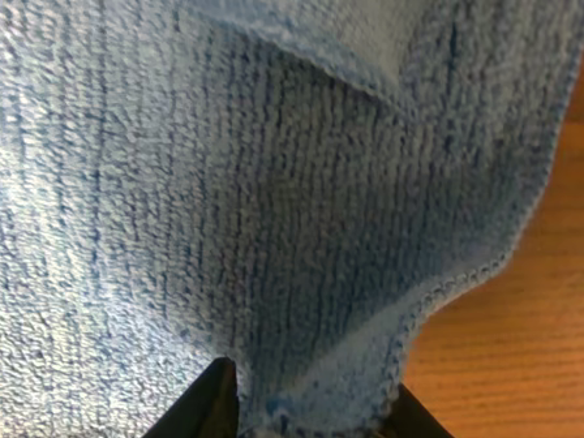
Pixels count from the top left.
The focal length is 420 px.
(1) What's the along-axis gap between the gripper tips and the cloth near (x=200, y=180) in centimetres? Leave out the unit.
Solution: 2.1
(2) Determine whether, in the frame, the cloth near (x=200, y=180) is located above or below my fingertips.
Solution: above
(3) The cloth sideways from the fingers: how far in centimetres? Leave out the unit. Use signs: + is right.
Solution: -2.1
